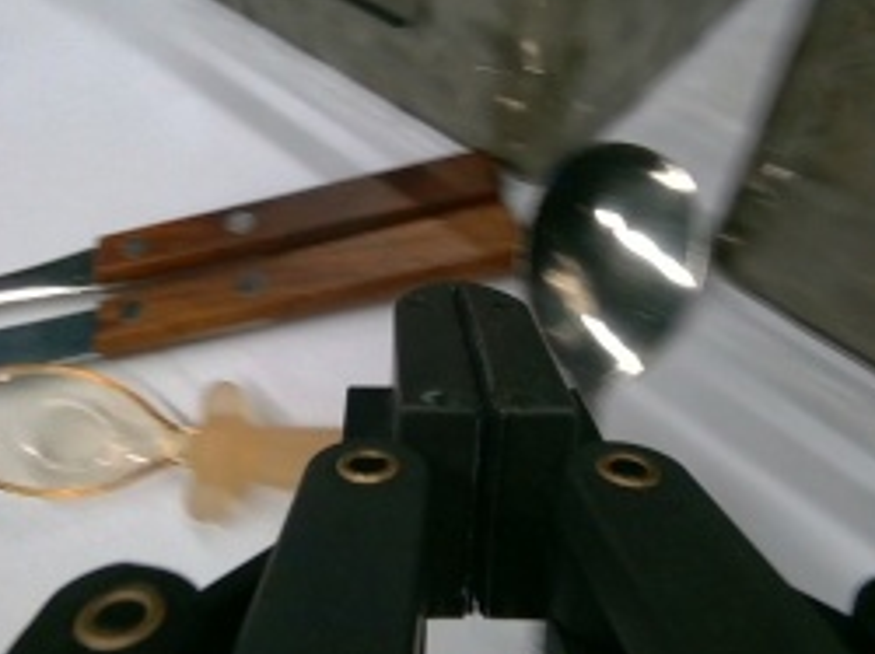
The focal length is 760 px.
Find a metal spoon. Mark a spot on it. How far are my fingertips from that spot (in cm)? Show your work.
Where the fingertips would meet: at (437, 331), depth ≈ 11.2 cm
Metal spoon: at (617, 267), depth ≈ 15.0 cm
Ahead = object depth − fingertip depth = 15.0 − 11.2 = 3.8 cm
Right of the fingertips ≈ 3.9 cm
Down from the fingertips ≈ -1.0 cm
Total distance = √(ahead² + right² + down²) = √(3.8² + 3.9² + (-1.0)²) = 5.5 cm
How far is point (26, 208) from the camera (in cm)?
20.5
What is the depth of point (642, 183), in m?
0.15
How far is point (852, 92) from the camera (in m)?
0.11
